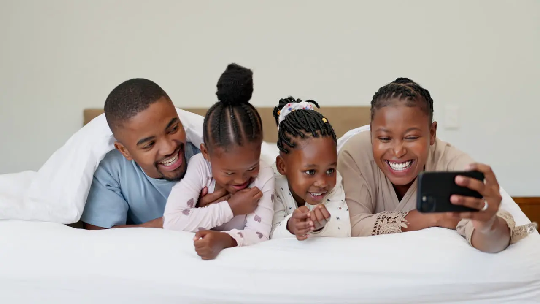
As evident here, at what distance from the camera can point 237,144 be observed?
129 centimetres

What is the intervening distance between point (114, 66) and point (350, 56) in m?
1.27

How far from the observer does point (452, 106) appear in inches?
104

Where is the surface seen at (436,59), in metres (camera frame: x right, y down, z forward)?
(0.88, -0.49, 2.60)

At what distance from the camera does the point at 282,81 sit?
261cm

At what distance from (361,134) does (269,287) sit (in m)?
0.69

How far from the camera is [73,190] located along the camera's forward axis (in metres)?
1.44

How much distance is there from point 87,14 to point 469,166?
224 centimetres

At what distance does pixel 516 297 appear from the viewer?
3.66 feet

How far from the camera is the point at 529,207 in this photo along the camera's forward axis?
2707 mm

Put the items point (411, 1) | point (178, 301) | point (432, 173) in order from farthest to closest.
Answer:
1. point (411, 1)
2. point (178, 301)
3. point (432, 173)

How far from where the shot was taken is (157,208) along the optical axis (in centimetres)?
160

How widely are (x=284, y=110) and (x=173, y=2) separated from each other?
1.39 m

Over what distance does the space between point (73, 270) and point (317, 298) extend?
0.58 m

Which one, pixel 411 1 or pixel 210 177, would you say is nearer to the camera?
pixel 210 177

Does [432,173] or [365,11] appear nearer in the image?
[432,173]

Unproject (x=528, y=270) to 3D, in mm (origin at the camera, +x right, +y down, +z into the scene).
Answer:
(585, 268, 1109)

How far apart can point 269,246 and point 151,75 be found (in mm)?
1681

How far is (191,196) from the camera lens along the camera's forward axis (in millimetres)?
1394

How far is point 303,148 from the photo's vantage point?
4.39ft

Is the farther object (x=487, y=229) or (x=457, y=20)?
(x=457, y=20)

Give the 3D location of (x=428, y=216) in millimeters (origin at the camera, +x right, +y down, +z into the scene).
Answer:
(425, 173, 1312)

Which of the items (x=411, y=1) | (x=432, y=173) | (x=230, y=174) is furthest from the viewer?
(x=411, y=1)
